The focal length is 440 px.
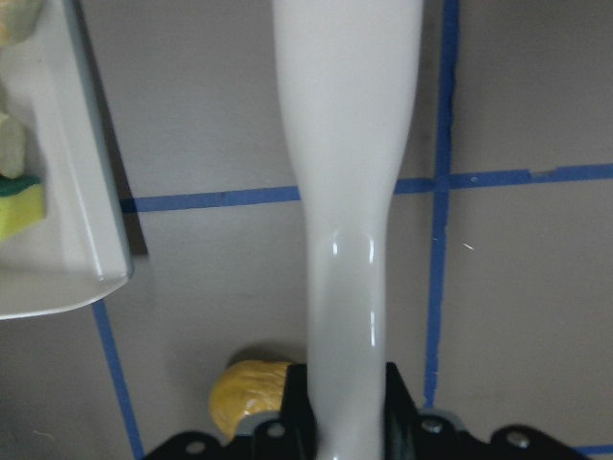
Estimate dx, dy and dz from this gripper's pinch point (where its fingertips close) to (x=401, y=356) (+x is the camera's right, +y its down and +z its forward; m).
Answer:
(0.055, 0.035, 0.168)

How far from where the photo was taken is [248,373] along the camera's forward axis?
1.020 feet

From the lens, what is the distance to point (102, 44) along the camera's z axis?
0.811 ft

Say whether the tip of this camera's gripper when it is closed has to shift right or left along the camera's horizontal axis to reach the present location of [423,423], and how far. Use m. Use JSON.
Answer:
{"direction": "right", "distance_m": 0.018}

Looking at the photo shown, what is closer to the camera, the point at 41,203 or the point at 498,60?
the point at 498,60

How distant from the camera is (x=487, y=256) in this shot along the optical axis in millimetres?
296

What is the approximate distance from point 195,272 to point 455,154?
0.186m

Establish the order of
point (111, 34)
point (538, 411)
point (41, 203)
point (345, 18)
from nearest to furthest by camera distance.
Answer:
1. point (345, 18)
2. point (111, 34)
3. point (41, 203)
4. point (538, 411)

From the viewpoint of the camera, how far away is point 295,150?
13.3 centimetres

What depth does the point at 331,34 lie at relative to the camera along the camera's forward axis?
119 mm

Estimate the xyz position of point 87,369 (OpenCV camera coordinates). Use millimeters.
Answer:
(-171, 109, 336)

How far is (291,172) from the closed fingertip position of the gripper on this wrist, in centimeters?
15.1

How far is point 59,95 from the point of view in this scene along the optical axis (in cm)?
25.7

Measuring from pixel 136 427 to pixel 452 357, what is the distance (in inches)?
10.12

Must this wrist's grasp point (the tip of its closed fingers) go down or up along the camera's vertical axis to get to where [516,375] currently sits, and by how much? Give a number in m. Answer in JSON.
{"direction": "down", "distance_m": 0.052}

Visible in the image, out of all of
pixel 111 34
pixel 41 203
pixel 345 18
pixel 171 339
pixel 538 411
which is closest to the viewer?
pixel 345 18

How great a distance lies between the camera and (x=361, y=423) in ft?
0.422

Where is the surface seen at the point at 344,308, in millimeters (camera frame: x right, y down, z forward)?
(9, 23, 126)

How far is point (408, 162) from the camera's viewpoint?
0.896ft

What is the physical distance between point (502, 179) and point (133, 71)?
23.0 centimetres

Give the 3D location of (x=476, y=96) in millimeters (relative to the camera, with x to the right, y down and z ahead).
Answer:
(96, -76, 258)

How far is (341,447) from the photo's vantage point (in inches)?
5.06

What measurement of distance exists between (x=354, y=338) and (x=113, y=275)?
229mm

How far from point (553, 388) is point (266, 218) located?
0.255 m

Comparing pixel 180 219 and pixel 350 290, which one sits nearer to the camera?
pixel 350 290

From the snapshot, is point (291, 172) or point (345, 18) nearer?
point (345, 18)

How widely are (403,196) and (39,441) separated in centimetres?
35.7
